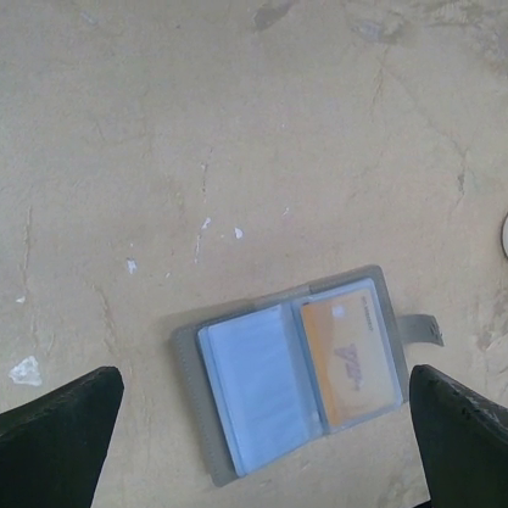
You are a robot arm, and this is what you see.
Operator: Figure out the length of the orange-gold credit card. I need it in centimetres.
Robot: 8.5 cm.
Operator: Estimate how far from the lens the orange-gold credit card is. I need it in centimetres.
Robot: 32.8 cm.
